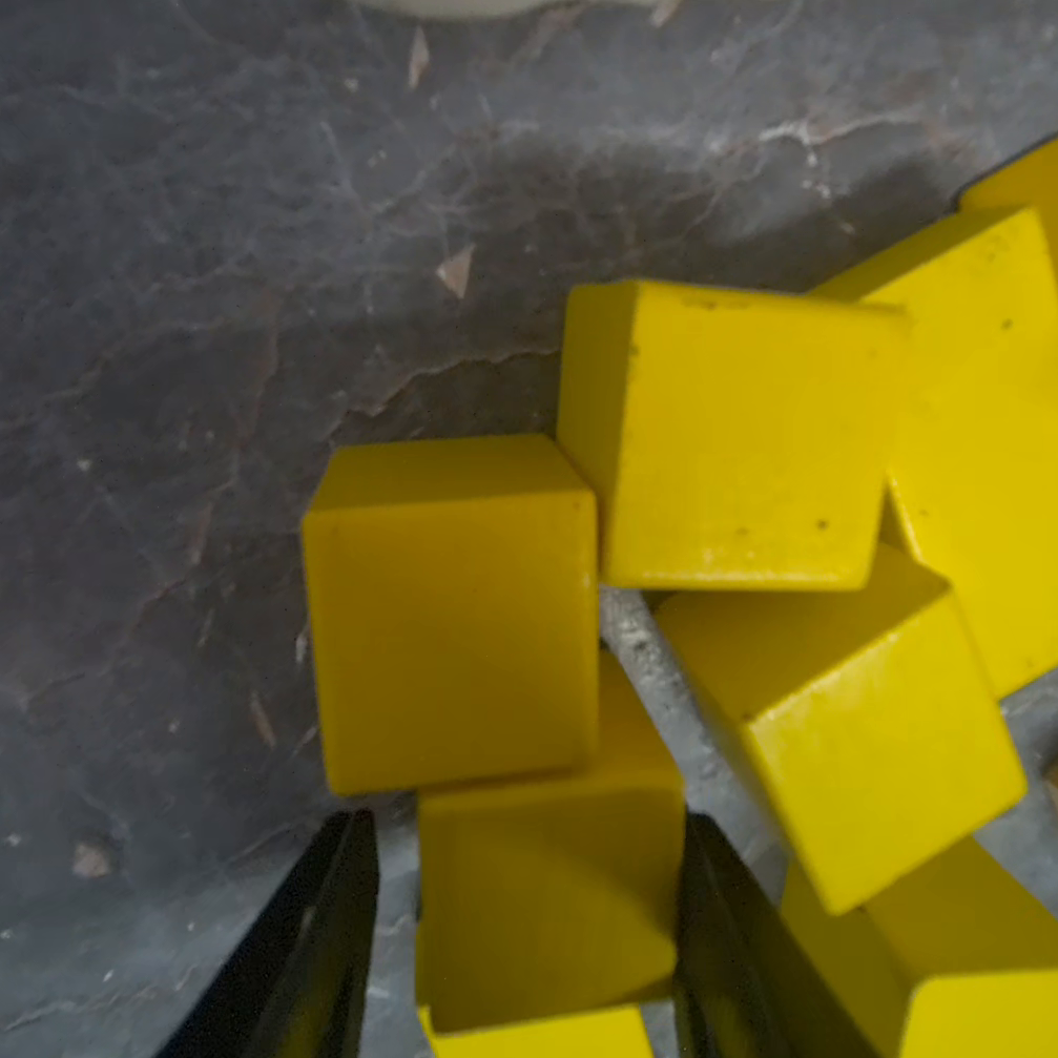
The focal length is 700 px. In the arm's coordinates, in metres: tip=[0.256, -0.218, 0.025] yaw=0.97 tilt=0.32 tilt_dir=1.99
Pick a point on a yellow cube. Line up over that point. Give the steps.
Yellow cube: at (731, 400)
Where the gripper would land: (513, 857)
Gap right in the image ≈ 0.021 m
Gap up in the image ≈ 0.060 m
Image right, in the arm's axes = (cos(yaw), sin(yaw)) = (cos(0.97), sin(0.97)) = (0.565, 0.825)
Image up, in the arm's axes = (-sin(yaw), cos(yaw)) = (-0.825, 0.565)
Move = gap right × image right + gap up × image up = 0.021 × (0.565, 0.825) + 0.060 × (-0.825, 0.565) = (-0.038, 0.051) m
Target = tip + move = (0.256, -0.218) + (-0.038, 0.051) = (0.218, -0.167) m
Length of the move = √((-0.038)² + 0.051²) = 0.064 m
Lined up to begin with (within 0.02 m)? 0.064 ≥ 0.02, so no
